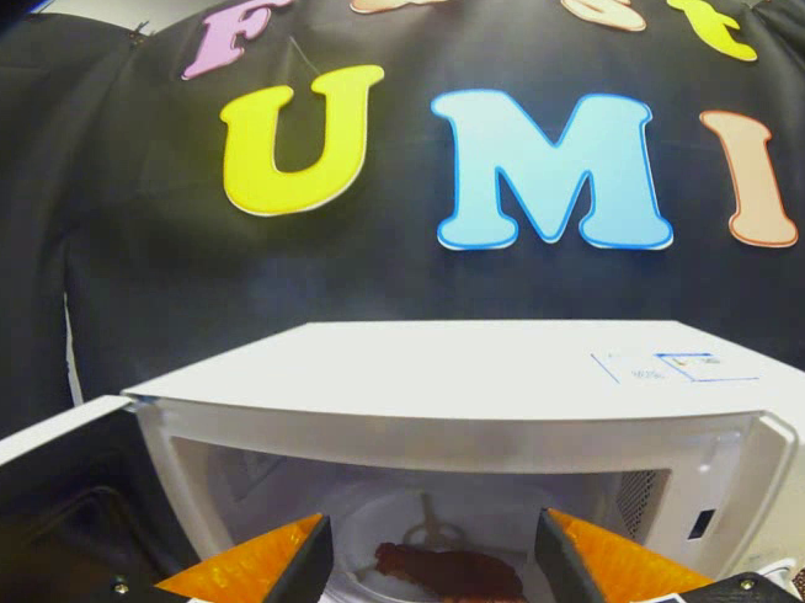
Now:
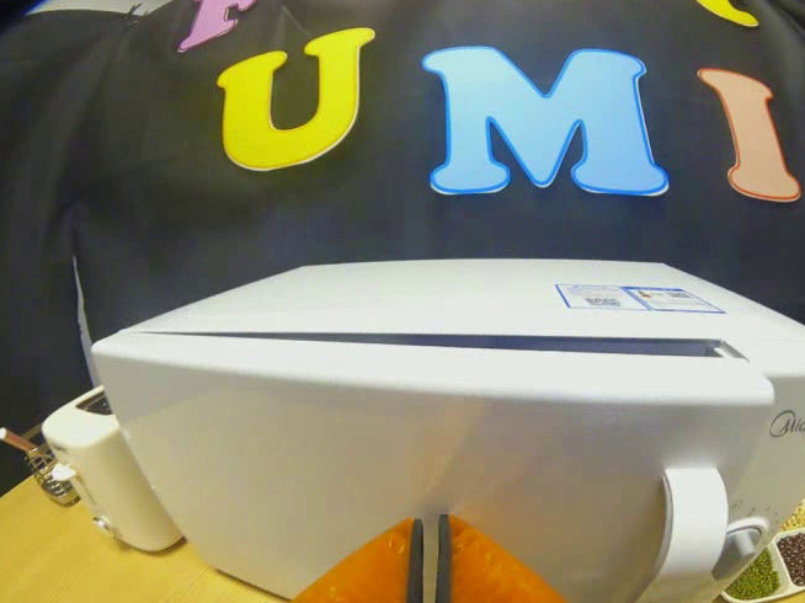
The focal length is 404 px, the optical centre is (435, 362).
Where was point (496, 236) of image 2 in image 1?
[503, 292]
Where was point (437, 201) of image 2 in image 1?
[444, 255]
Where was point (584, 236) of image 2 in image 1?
[590, 291]
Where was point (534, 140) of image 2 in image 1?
[543, 193]
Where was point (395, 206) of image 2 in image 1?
[401, 260]
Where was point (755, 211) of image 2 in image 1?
[754, 258]
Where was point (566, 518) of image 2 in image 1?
hidden
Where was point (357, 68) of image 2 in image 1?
[365, 109]
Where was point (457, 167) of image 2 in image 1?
[465, 221]
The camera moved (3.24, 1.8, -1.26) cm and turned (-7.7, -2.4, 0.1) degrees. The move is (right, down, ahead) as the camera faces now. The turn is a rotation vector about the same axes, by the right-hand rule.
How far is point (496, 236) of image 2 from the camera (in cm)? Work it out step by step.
In image 1: (503, 292)
Lens distortion: too large to triangulate
Estimated depth ≈ 55.2 cm
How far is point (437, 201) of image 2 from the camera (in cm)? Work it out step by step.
In image 1: (444, 255)
Lens distortion: too large to triangulate
Estimated depth ≈ 54.8 cm
